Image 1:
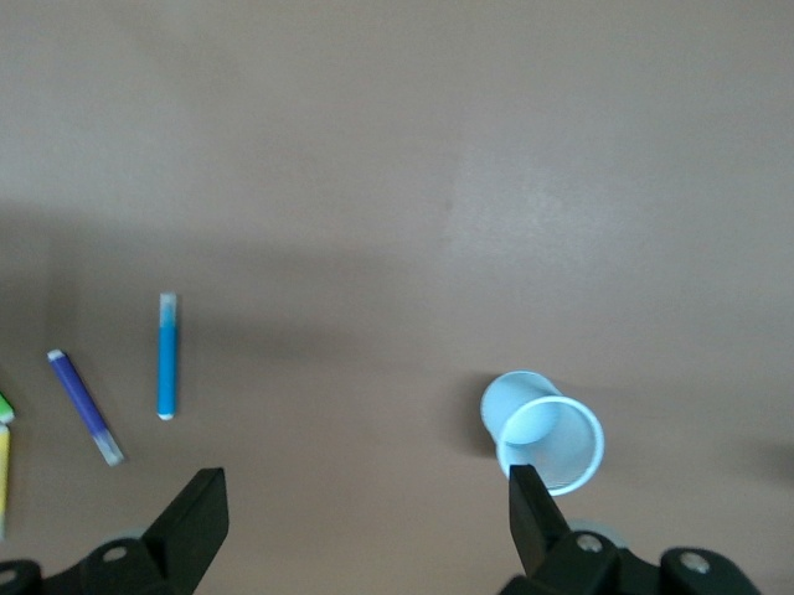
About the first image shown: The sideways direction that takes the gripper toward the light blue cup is right.
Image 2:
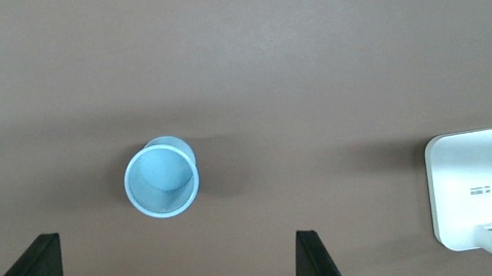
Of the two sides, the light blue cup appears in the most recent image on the left.
